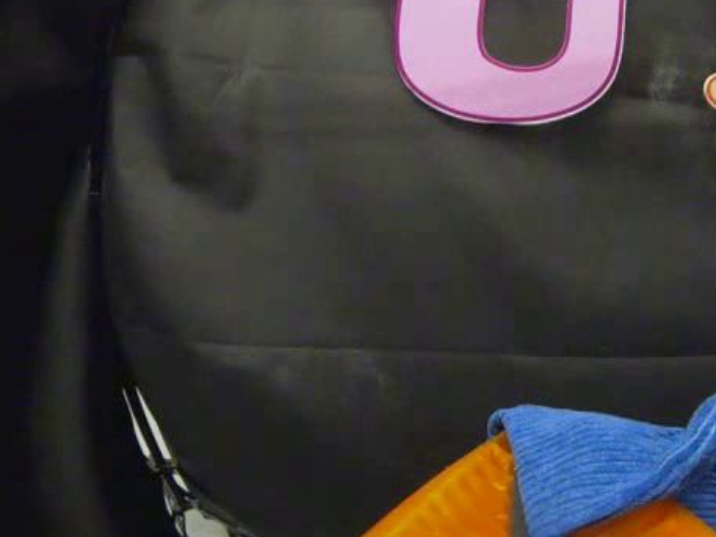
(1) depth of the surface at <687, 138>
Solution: It's 42.6 cm away.
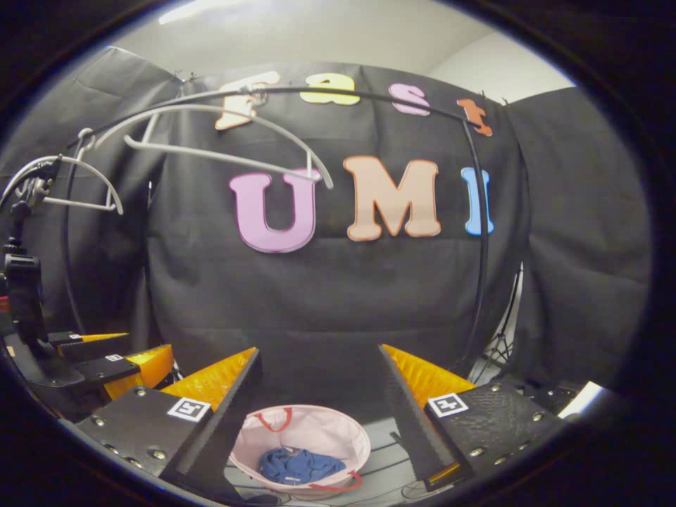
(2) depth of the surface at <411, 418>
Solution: It's 6.8 cm away.
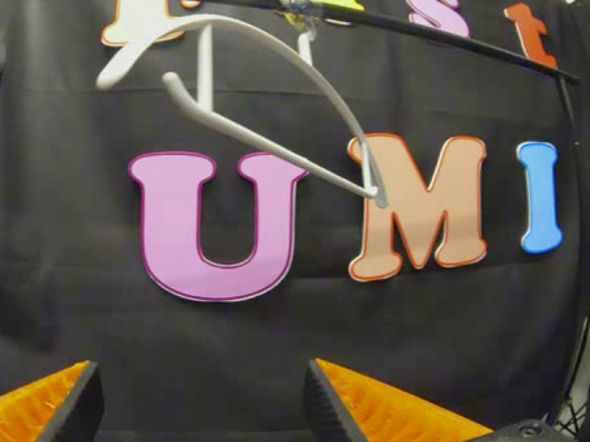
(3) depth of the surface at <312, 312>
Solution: It's 68.9 cm away.
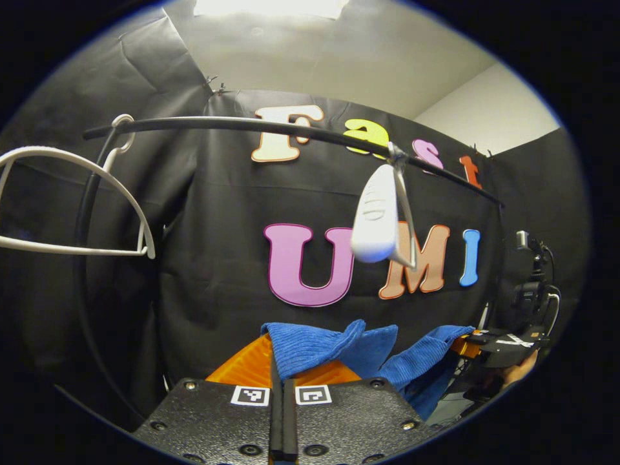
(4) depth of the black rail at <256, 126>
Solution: It's 19.4 cm away.
